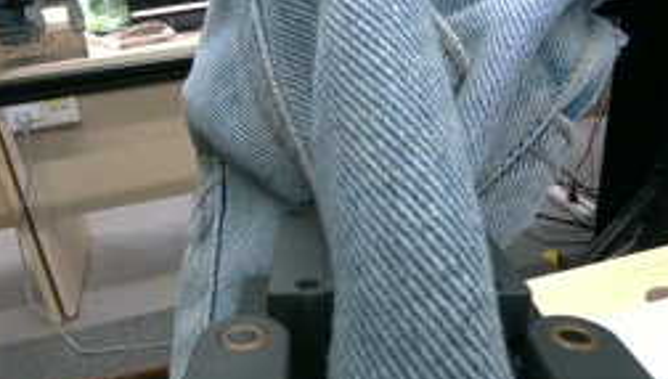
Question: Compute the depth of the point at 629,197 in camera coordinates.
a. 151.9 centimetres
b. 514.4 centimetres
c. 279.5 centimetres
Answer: a.

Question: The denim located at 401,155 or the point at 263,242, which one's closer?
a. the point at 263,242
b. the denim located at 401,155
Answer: b.

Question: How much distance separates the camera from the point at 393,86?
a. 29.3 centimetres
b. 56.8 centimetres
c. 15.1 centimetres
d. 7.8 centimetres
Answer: d.

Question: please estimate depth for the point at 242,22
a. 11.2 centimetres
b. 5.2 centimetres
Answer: a.

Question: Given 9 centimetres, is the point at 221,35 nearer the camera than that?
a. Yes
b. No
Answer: b.

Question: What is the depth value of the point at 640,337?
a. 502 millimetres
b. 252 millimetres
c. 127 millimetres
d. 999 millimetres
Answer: a.

